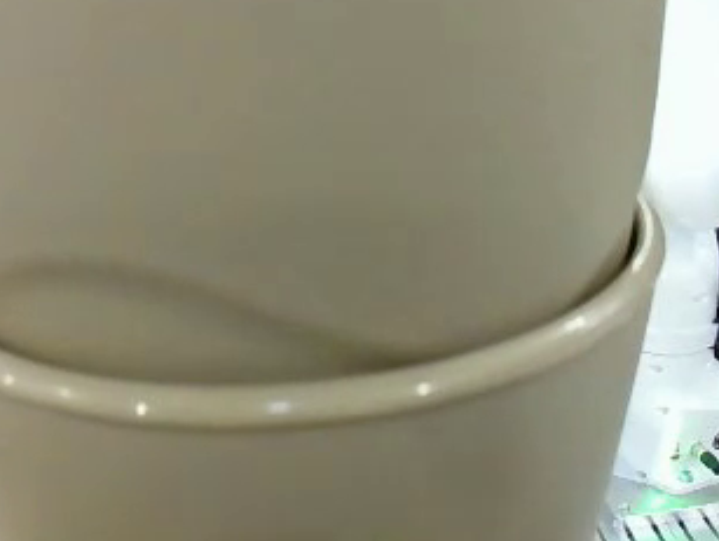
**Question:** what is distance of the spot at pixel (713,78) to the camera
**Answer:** 759 mm

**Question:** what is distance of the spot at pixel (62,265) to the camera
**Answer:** 64 mm

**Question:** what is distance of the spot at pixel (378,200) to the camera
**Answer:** 62 mm

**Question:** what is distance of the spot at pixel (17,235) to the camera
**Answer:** 63 mm

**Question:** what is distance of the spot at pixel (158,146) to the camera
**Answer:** 59 mm

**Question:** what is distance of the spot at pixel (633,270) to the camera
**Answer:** 78 mm

